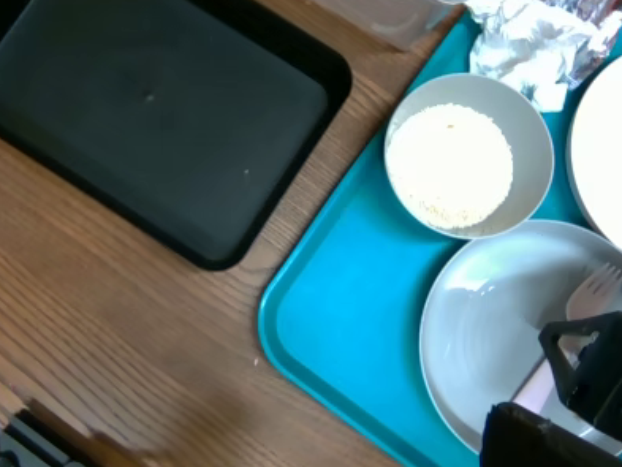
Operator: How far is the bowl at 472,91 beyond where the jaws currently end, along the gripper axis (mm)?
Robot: Along where the gripper points, the separation between its tips and the bowl at 472,91 is 320 mm.
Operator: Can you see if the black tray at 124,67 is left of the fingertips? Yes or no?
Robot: Yes.
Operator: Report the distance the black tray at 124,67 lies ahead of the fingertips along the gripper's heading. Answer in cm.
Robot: The black tray at 124,67 lies ahead of the gripper tips, along the gripper axis, by 35.8 cm.
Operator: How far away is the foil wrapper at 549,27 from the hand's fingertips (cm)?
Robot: The separation between the fingertips and the foil wrapper at 549,27 measures 40.6 cm.
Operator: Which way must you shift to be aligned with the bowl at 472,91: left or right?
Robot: Compared with the jaws, the bowl at 472,91 is off to the right.
